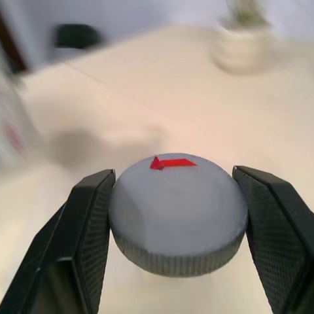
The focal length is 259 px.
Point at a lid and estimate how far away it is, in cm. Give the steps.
Pixel: (177, 219)
Edge pixels: (109, 215), (246, 215)
Span in pixels = 246 − 109 = 137 px
Physical span ≈ 4.4 cm
Distance = focal length × physical span ÷ span in pixels = 259 × 4.4 ÷ 137 = 8.3 cm
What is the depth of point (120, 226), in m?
0.08
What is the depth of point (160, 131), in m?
0.37
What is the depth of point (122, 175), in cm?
9.8
